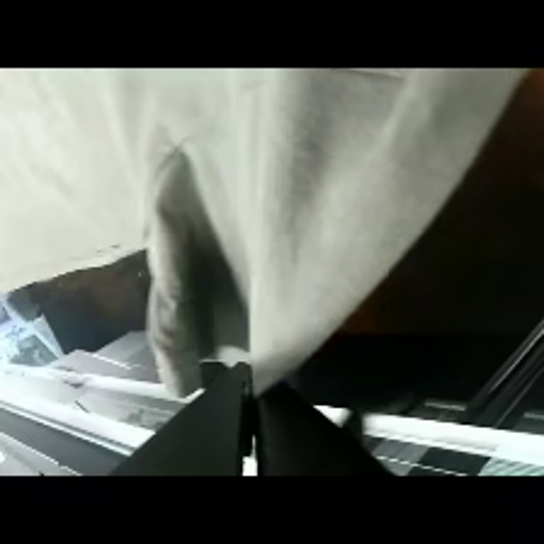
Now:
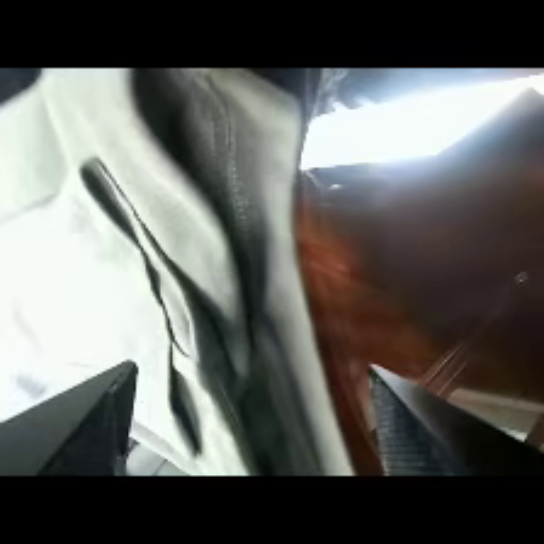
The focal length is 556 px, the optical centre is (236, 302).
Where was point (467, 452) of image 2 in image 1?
on the gripper
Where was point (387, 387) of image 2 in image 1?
on the gripper
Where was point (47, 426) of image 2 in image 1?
on the gripper
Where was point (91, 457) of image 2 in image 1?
on the gripper
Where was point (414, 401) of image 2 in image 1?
on the gripper
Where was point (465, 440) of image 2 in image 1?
on the gripper
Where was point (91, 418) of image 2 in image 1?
on the gripper
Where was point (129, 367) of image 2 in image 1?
on the gripper
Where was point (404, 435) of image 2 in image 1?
on the gripper
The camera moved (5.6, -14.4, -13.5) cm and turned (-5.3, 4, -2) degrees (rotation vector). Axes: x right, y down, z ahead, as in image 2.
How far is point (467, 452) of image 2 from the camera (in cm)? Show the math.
Match in image 1: it moves with the camera, so can't triangulate
Estimated depth: about 11.0 cm
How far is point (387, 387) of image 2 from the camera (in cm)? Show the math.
Match in image 1: it moves with the camera, so can't triangulate
Estimated depth: about 14.8 cm
